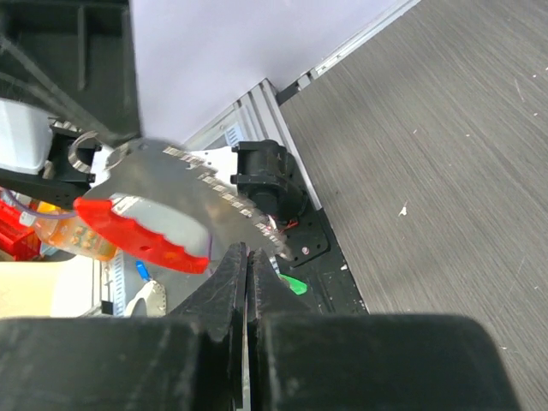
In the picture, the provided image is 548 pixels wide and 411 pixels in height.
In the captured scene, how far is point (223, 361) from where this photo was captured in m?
0.049

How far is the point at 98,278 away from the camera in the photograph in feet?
2.729

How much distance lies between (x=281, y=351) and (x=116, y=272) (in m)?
0.851

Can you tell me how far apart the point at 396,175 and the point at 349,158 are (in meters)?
0.082

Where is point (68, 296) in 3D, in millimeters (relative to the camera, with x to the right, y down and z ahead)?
(-834, 371, 1452)

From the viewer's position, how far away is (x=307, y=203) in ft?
1.906

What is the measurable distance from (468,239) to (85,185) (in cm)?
47.6

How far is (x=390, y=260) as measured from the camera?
486 mm

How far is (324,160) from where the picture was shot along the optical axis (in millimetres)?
606

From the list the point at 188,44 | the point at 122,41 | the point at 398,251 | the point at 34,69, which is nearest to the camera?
the point at 34,69

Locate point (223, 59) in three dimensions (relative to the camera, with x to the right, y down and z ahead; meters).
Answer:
(-0.098, -0.279, 0.707)

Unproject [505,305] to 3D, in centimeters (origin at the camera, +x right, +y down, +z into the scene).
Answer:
(24.5, 10.6, 40.1)

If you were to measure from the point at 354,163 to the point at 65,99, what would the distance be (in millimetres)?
461

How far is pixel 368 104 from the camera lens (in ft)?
1.965

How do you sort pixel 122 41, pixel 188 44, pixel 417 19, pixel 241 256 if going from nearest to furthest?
1. pixel 241 256
2. pixel 122 41
3. pixel 417 19
4. pixel 188 44

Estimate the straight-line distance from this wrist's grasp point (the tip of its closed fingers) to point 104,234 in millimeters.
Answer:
107

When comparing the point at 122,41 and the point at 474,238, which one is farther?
the point at 474,238

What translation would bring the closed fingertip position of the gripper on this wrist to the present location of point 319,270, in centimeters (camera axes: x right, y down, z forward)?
(7.6, 7.3, 38.7)

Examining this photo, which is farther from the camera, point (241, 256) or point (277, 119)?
point (277, 119)

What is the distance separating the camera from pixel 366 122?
1.933 ft

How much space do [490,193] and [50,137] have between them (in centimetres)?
53.1

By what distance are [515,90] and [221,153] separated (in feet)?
1.262

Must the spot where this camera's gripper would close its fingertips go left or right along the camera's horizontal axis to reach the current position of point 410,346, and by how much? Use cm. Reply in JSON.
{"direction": "right", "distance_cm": 2.3}

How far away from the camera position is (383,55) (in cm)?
62.1

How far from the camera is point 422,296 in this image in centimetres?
44.8

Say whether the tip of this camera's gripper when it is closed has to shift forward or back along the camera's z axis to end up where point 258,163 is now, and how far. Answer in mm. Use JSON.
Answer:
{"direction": "forward", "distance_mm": 339}

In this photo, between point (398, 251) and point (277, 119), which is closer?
point (398, 251)
